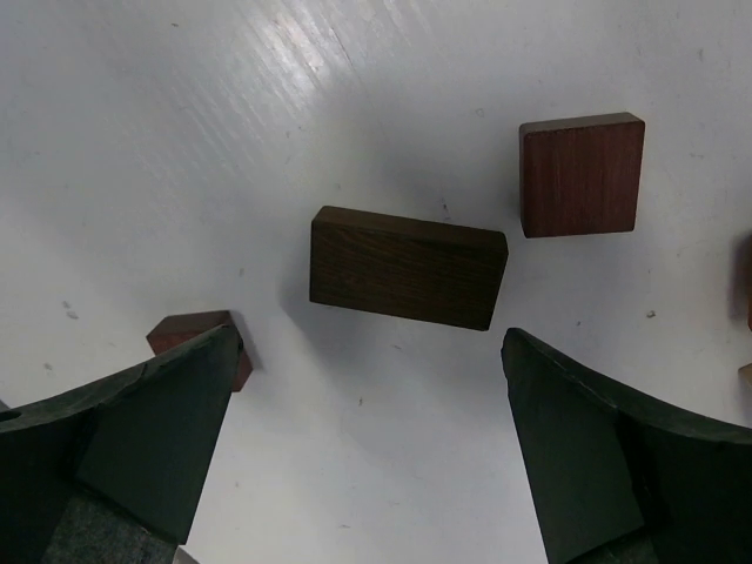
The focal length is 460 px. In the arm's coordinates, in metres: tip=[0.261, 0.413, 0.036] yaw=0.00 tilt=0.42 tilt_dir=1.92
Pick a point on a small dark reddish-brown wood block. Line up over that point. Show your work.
Small dark reddish-brown wood block: pixel (581, 163)
Spot straight below the gripper: (379, 306)
Offset right in the image ≈ 0.057 m
Offset up in the image ≈ 0.057 m
Image right, in the arm's axes = (cos(yaw), sin(yaw)) = (cos(0.00), sin(0.00)) = (1.000, 0.000)
Image up, in the arm's axes = (-sin(yaw), cos(yaw)) = (0.000, 1.000)
Move = offset right × image right + offset up × image up = 0.057 × (1.000, 0.000) + 0.057 × (0.000, 1.000) = (0.057, 0.057) m
Goal = tip + move = (0.261, 0.413) + (0.057, 0.057) = (0.318, 0.470) m
Distance to move = √(0.057² + 0.057²) = 0.081 m
Lined up before the move (within 0.02 m)? 0.081 ≥ 0.02, so no
